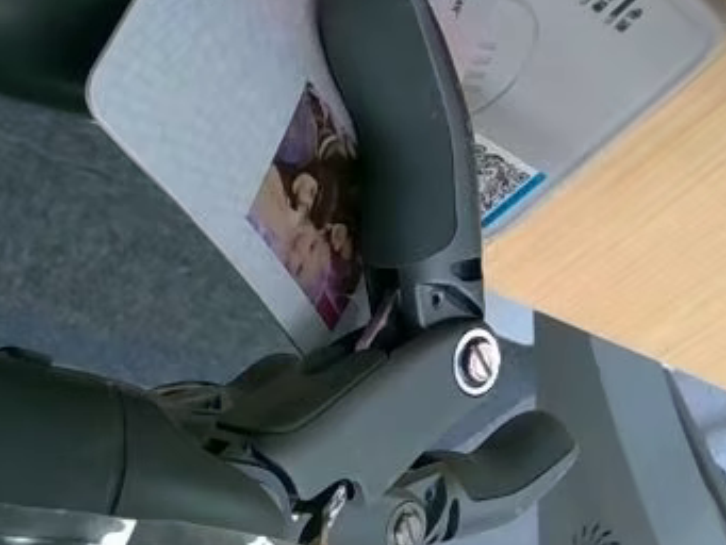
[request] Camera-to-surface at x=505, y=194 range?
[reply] 21.2 centimetres
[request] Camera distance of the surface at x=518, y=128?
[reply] 19.6 centimetres
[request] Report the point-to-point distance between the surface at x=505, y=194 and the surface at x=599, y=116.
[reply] 2.8 centimetres
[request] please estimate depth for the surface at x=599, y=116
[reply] 19.9 centimetres
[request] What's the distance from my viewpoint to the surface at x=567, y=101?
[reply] 19.3 centimetres
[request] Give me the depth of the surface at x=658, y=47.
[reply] 18.8 centimetres
